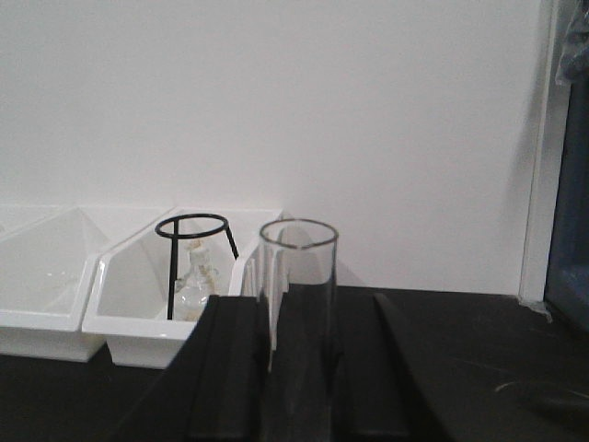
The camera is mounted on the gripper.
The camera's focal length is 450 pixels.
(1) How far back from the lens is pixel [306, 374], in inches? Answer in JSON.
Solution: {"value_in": 4.0}
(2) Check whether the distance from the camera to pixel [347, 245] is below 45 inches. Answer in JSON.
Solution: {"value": true}
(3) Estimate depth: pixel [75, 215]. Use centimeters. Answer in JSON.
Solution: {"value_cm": 65.7}
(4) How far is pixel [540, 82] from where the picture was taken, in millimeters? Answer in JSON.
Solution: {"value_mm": 528}
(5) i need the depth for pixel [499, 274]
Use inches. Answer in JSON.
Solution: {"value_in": 23.5}
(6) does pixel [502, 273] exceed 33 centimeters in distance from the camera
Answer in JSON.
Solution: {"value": true}
